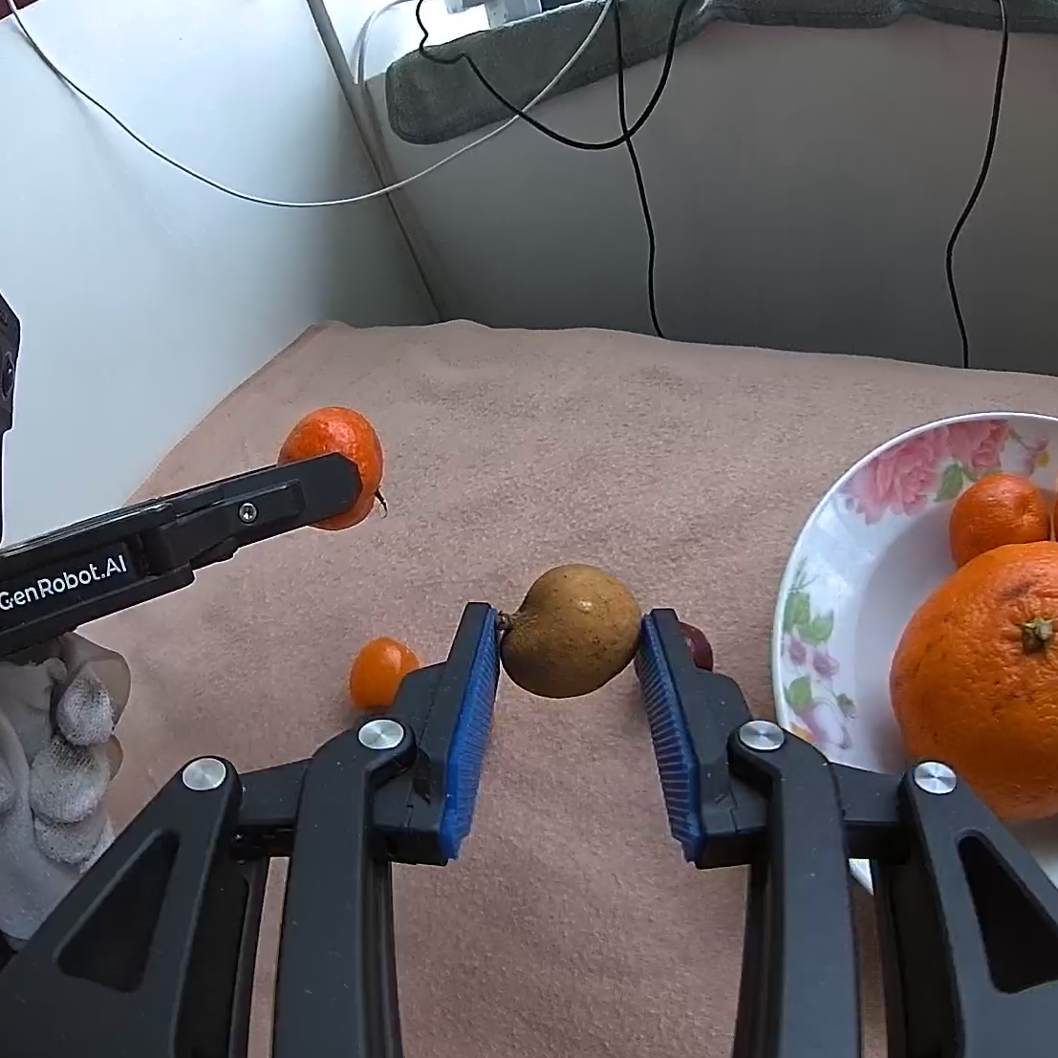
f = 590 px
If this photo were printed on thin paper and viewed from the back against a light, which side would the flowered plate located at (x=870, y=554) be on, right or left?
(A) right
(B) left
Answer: B
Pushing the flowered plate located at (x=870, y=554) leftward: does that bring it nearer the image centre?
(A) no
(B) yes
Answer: B
